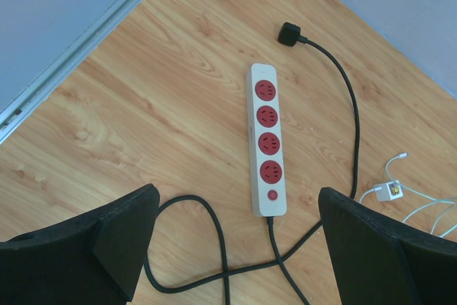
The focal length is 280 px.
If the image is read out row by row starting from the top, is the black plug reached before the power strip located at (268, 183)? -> yes
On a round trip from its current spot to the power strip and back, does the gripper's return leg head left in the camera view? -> yes
